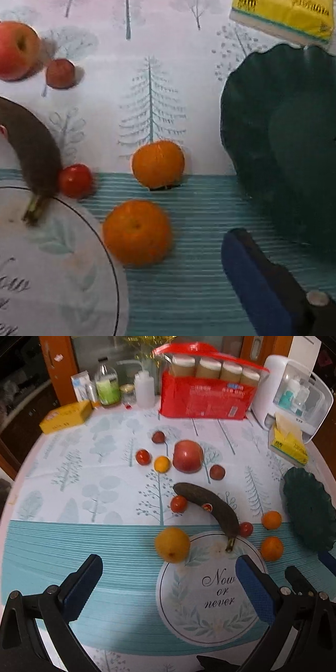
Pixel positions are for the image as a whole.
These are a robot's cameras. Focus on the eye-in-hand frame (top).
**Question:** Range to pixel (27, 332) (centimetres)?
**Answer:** approx. 18.9cm

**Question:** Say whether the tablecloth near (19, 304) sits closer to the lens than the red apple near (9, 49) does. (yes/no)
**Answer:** yes

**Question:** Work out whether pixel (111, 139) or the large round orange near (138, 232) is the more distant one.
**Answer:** pixel (111, 139)

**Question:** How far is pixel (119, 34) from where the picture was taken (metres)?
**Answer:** approx. 0.362m

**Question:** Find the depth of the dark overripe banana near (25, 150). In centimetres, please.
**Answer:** approx. 23.9cm

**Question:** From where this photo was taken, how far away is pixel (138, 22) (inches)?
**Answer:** approx. 14.8in

